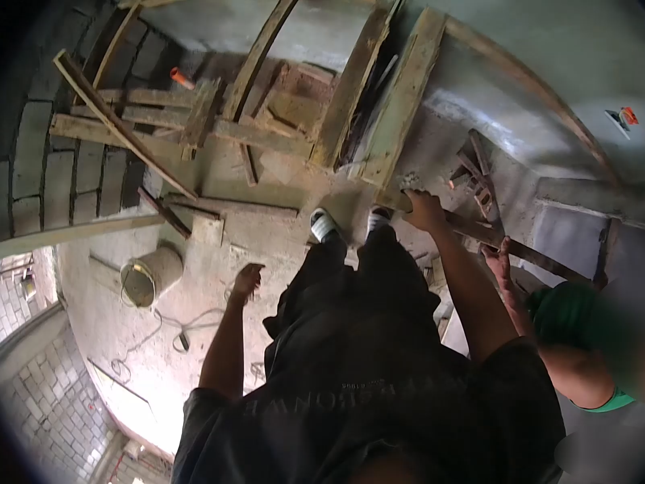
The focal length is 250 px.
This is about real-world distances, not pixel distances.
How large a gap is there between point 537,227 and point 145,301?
97.49 inches

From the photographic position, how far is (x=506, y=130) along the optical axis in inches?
35.35

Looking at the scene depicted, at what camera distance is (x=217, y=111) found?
0.52 m

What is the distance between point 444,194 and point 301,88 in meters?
0.97

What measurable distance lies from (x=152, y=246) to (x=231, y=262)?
25.05 inches

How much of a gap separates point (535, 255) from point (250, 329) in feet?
5.10

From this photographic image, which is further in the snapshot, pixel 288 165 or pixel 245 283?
pixel 288 165

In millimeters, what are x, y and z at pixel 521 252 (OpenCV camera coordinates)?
(597, 33, 569)

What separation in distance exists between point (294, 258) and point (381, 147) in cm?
95.9

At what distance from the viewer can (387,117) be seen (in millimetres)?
513

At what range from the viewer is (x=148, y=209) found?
1.29 meters

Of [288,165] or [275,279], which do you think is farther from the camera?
[275,279]

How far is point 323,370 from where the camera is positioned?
0.28 metres

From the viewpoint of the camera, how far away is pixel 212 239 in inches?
53.70

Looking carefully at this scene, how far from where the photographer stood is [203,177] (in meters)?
1.26

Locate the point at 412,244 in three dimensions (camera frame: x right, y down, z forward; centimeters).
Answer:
(50.7, 1.6, 133.9)

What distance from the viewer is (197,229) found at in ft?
4.38

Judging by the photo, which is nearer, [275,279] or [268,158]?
[268,158]

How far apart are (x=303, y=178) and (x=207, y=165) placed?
55.8cm

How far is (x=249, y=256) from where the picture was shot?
139.9cm

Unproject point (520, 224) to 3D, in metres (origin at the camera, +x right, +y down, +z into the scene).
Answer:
(1.273, -0.115, 1.225)
